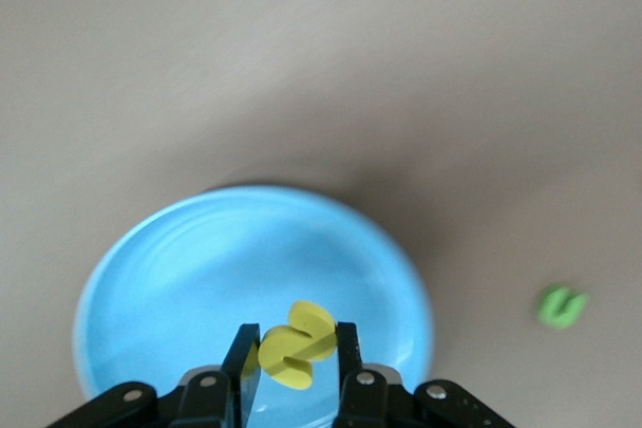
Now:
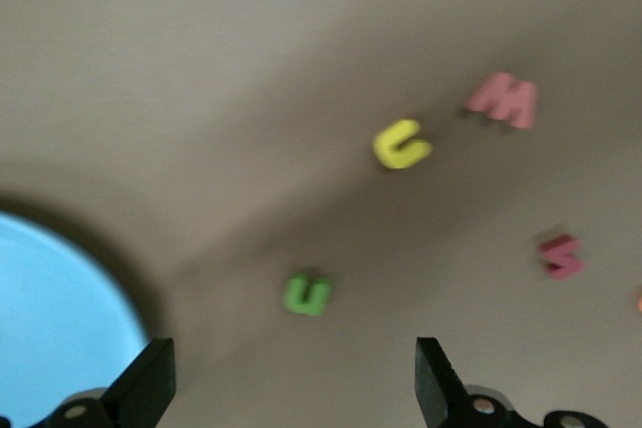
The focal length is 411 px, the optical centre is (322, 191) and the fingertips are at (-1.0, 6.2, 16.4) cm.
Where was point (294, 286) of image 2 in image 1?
[556, 294]
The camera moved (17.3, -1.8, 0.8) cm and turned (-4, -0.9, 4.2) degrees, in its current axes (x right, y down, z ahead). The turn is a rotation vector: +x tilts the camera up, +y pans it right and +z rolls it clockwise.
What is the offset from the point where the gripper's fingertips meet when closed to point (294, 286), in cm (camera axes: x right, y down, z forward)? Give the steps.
Same point in image 1: (556, 294)
Lens distortion: small
Without the rotation = (556, 294) rotated by (4, 0.9, -4.2) degrees = (567, 247)
Parallax in x = 567 - 294 = 273 px
Pixels from centre = 567 - 322 = 245 px
Depth = (focal length * move right - pixels from centre * move ahead) / parallax = (411 * 17.3 - 245 * 0.8) / 273 = (7110.3 - 196) / 273 = 6914.3 / 273 = 25.3 cm
Right of the camera = (x - centre x) * depth / focal length = (294 - 322) * 25.3 / 411 = -1.7 cm
Down from the camera = (y - centre y) * depth / focal length = (286 - 191) * 25.3 / 411 = 5.8 cm
Offset = (right, down, depth) - fingertips = (-1.7, 5.8, 25.3) - (-1.0, 6.2, 16.4) = (-0.7, -0.4, 8.9) cm
Would the fingertips close on that exact spot? no
